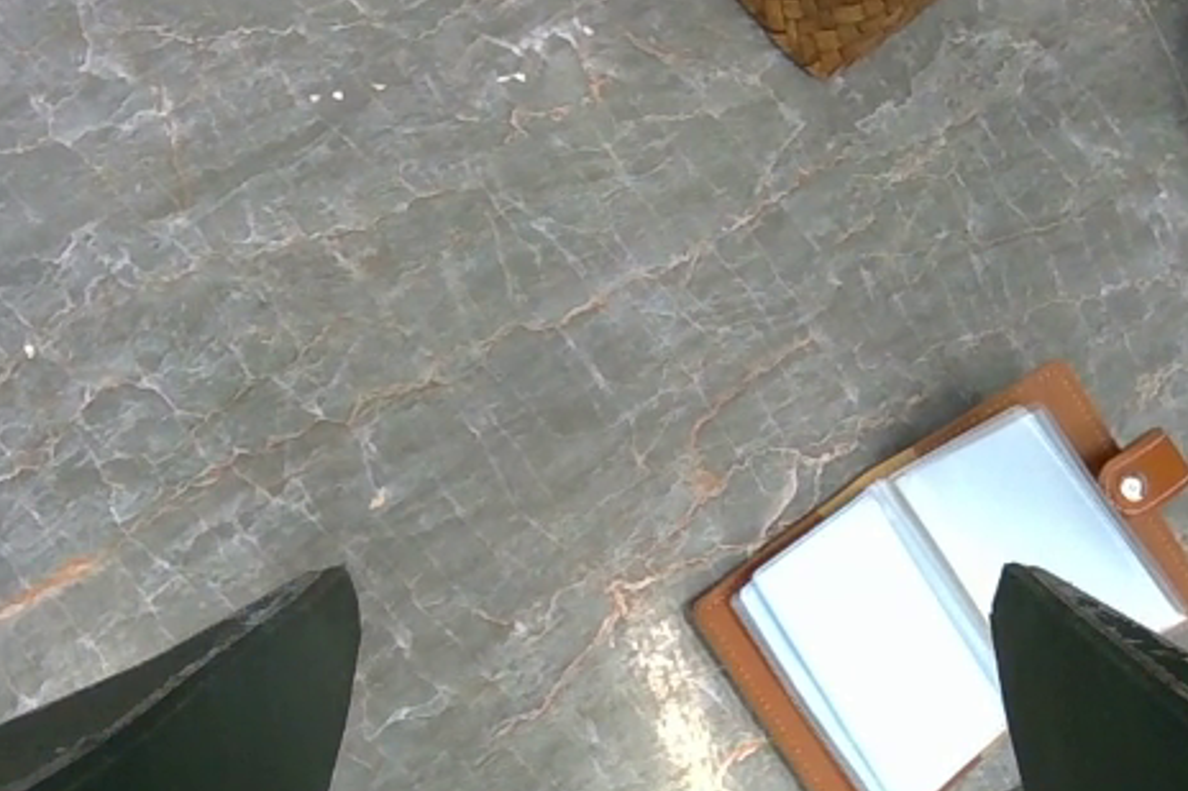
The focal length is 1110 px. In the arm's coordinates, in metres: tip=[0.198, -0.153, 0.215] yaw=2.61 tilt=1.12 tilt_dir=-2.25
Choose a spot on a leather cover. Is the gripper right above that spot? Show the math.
Leather cover: pixel (1051, 390)
Where the gripper would land: (483, 658)
Offset right in the picture ≈ 0.181 m
Offset up in the picture ≈ 0.090 m
Picture right, in the arm's axes = (cos(yaw), sin(yaw)) = (cos(2.61), sin(2.61)) = (-0.862, 0.507)
Picture up, in the arm's axes = (-sin(yaw), cos(yaw)) = (-0.507, -0.862)
Move = offset right × picture right + offset up × picture up = 0.181 × (-0.862, 0.507) + 0.090 × (-0.507, -0.862) = (-0.202, 0.014) m
New position = tip + move = (0.198, -0.153) + (-0.202, 0.014) = (-0.004, -0.139) m
Length of the move = √((-0.202)² + 0.014²) = 0.202 m
Lined up (within 0.02 m)? 0.202 ≥ 0.02, so no
